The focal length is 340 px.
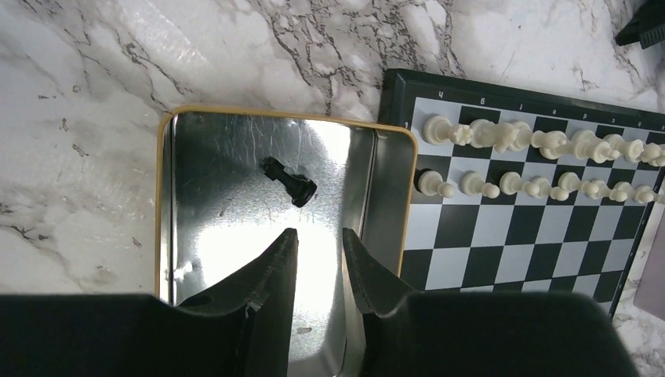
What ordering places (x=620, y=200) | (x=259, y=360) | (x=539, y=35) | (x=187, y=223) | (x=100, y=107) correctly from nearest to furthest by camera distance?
1. (x=259, y=360)
2. (x=100, y=107)
3. (x=187, y=223)
4. (x=539, y=35)
5. (x=620, y=200)

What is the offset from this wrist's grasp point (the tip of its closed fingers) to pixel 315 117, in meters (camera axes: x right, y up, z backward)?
(-0.002, 0.052, -0.003)

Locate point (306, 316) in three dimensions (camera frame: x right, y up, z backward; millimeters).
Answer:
(-20, -83, -227)

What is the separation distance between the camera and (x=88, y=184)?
6.57 inches

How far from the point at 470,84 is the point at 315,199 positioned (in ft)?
0.38

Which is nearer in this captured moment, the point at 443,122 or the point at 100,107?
the point at 100,107

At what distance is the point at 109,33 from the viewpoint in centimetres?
15.3

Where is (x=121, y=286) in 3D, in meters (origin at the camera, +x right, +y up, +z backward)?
(-0.118, -0.051, -0.185)

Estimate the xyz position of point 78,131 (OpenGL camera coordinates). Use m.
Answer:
(-0.122, 0.029, -0.160)

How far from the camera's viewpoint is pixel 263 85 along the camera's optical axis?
0.18 meters

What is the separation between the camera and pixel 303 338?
0.23 metres

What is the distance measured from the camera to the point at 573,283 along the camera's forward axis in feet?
0.96

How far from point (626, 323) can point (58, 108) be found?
0.54 metres

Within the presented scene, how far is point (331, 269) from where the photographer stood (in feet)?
0.73

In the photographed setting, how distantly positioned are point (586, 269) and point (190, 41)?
34.9 centimetres

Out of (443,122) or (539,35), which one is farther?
(539,35)

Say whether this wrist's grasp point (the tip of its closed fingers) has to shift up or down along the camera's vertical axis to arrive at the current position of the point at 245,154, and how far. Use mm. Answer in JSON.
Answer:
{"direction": "up", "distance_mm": 40}

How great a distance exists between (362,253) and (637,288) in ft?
1.35

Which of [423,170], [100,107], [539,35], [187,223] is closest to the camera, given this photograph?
[100,107]

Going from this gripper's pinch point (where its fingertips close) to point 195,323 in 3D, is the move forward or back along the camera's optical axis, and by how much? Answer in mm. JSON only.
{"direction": "back", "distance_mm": 106}

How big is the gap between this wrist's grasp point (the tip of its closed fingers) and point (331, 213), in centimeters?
6.3

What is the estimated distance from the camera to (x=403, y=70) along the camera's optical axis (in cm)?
18.9

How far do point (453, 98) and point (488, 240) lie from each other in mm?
108

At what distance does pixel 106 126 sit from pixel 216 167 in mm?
54

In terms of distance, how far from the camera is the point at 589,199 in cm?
27.0

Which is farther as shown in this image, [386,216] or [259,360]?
[386,216]

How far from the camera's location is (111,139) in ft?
0.54
